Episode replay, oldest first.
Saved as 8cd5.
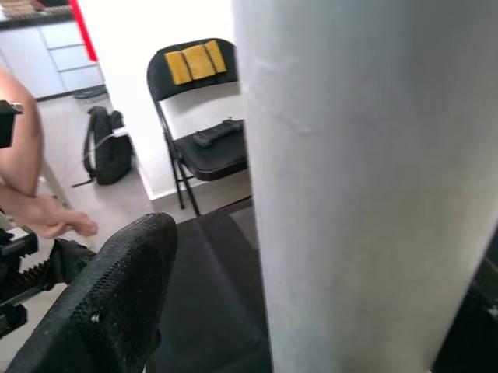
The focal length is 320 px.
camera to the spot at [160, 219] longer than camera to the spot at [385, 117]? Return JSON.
{"value": true}
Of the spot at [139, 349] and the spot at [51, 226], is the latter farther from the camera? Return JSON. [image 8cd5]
{"value": true}
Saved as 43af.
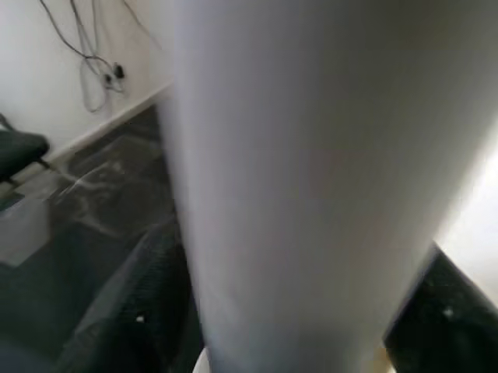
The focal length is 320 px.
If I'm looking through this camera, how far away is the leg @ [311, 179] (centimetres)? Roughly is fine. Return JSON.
{"value_cm": 6}
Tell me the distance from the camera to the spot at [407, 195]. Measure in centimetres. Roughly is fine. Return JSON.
{"value_cm": 7}
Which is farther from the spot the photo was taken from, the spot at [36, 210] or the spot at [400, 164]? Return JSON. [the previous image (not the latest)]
{"value": "spot at [36, 210]"}
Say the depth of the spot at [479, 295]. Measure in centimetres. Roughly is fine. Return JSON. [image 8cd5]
{"value_cm": 6}
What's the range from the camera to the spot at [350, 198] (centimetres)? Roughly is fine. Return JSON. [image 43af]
{"value_cm": 7}
